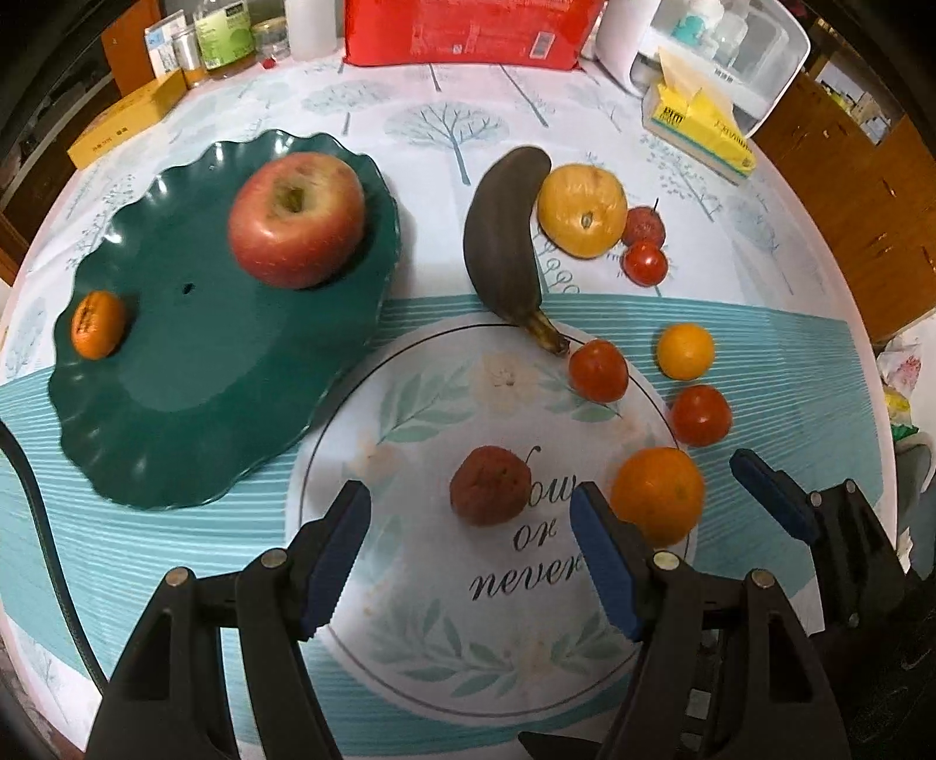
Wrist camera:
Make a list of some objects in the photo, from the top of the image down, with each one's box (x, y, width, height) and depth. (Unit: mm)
dark brown banana: [463, 146, 106, 209]; 158 mm
red apple: [228, 152, 137, 137]; 119 mm
orange fruit: [537, 164, 91, 94]; 161 mm
red cherry tomato: [621, 240, 47, 47]; 181 mm
orange fruit: [656, 323, 59, 58]; 160 mm
red cherry tomato: [569, 339, 60, 64]; 151 mm
red cherry tomato: [670, 385, 63, 62]; 152 mm
orange fruit: [610, 448, 95, 100]; 127 mm

